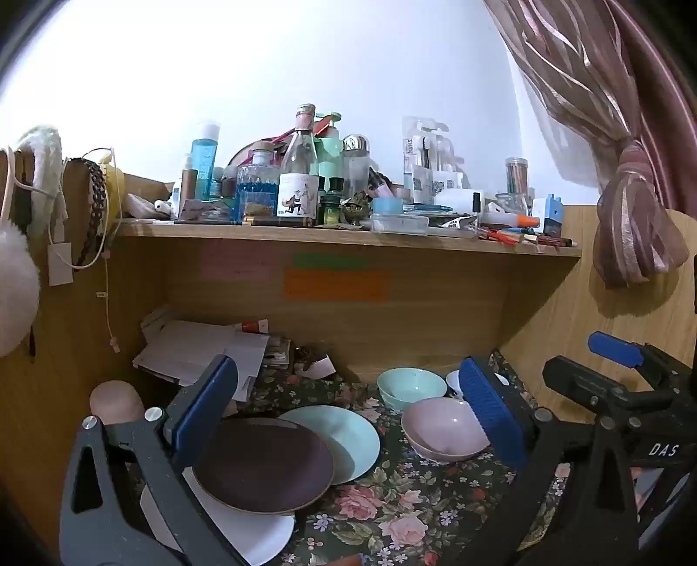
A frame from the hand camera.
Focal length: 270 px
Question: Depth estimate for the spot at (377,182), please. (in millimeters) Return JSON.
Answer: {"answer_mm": 410}

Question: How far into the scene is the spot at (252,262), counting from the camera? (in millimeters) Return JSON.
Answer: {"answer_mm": 495}

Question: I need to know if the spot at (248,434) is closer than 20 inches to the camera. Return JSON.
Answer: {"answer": true}

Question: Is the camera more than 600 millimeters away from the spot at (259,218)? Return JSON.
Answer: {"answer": false}

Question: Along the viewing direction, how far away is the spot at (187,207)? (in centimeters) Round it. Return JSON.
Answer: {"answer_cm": 28}

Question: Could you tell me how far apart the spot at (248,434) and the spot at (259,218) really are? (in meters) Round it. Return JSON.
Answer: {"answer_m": 0.34}

